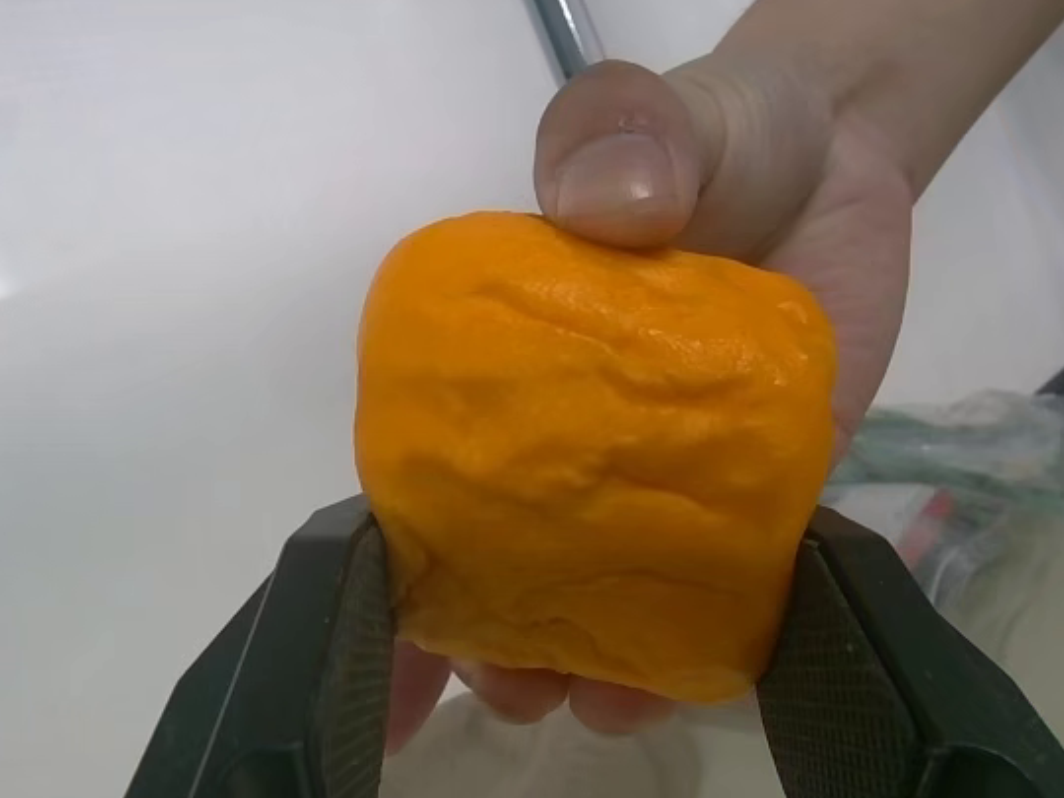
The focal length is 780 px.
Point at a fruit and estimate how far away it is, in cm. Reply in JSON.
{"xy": [596, 434], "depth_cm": 7.8}
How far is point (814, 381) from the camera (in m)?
0.08
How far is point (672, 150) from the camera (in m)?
0.09
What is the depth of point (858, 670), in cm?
7.0
